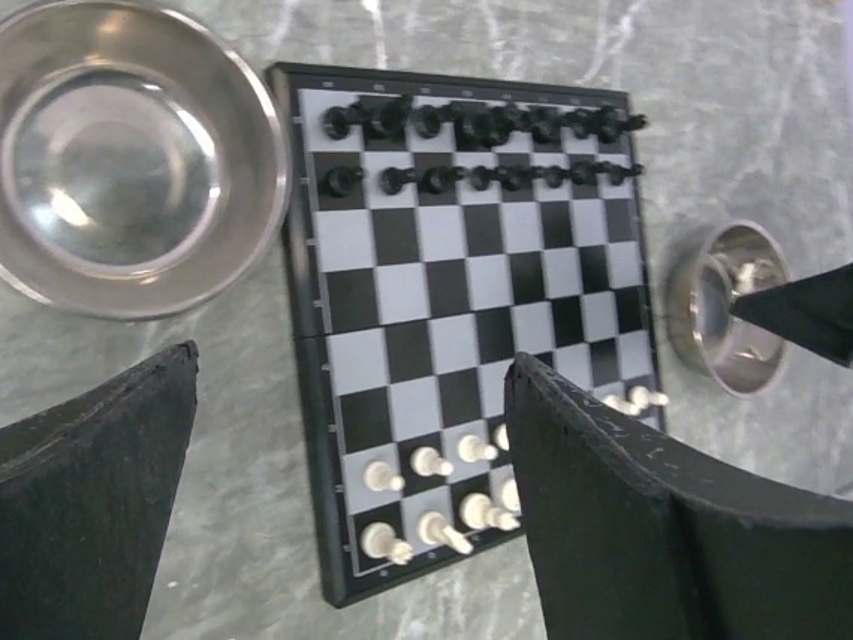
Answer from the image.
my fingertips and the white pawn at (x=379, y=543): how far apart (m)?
0.225 m, roughly.

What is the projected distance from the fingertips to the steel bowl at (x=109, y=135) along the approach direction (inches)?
6.3 in along the approach axis.

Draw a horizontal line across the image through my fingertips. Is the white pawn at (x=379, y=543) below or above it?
In the image, the white pawn at (x=379, y=543) is below the fingertips.

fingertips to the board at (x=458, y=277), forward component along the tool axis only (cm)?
That'd be 16.4 cm.

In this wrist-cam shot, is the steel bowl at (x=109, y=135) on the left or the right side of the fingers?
Left for the steel bowl at (x=109, y=135).

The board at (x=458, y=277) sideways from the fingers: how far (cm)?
5.3 cm right, approximately.

